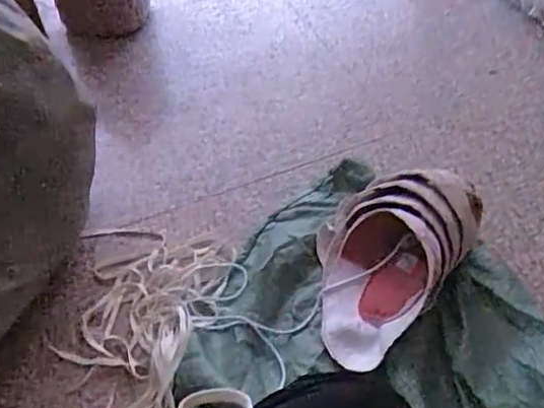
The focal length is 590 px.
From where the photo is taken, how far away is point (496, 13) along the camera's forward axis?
43.59 inches

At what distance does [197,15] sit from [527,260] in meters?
0.76

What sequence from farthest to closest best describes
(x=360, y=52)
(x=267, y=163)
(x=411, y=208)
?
(x=360, y=52) > (x=267, y=163) > (x=411, y=208)

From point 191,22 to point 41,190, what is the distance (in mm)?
541

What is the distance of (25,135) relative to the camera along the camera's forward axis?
2.293 ft

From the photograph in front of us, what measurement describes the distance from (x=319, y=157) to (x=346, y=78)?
0.19 m

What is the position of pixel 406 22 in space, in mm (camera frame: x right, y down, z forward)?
(258, -347, 1131)

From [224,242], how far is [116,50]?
521 mm

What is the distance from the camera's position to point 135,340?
2.611 ft

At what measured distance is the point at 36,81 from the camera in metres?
0.64

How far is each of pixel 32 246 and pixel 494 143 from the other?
0.72m

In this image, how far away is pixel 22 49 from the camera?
0.61 meters

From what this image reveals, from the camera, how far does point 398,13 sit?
1.14 meters

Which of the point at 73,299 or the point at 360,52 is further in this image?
the point at 360,52

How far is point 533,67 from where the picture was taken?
1038 millimetres

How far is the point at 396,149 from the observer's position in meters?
0.95

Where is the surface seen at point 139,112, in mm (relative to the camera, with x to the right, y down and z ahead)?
(-240, -166, 1061)

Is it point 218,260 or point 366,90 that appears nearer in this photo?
point 218,260

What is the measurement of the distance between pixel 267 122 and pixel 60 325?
46.7cm

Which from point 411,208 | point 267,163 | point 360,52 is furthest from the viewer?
point 360,52

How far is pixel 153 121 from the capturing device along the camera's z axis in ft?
3.46

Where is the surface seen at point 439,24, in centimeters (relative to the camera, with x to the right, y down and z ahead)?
(32.0, -34.1, 112.5)

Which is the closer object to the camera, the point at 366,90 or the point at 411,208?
the point at 411,208
